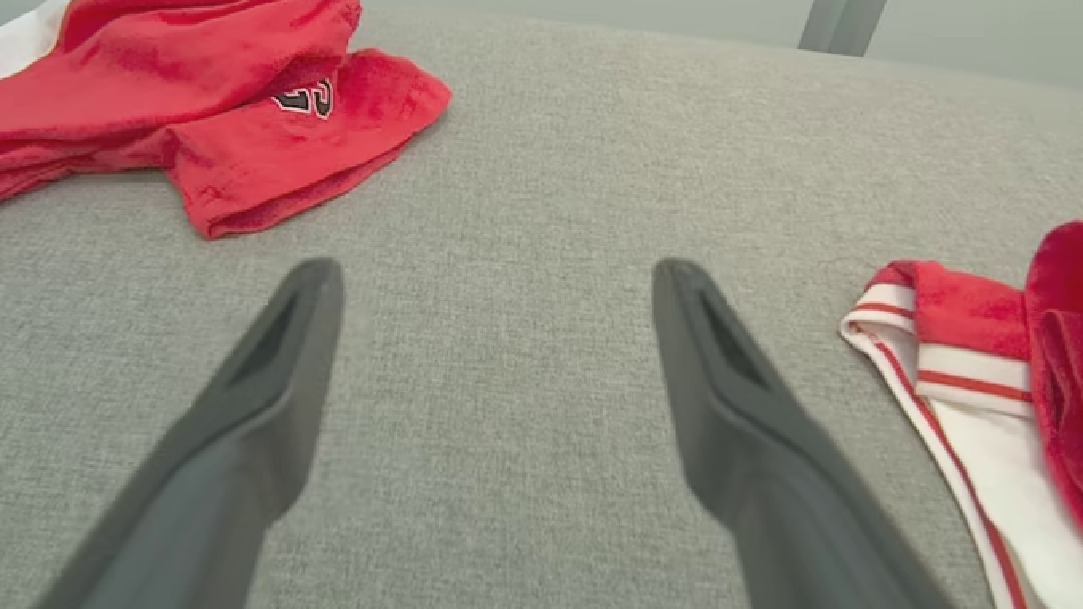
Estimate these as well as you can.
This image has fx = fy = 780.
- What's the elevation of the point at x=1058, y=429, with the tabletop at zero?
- Its height is 1.8 centimeters.
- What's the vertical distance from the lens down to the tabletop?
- The camera is at 19.3 centimeters.
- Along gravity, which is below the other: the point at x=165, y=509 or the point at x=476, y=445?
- The point at x=476, y=445 is lower.
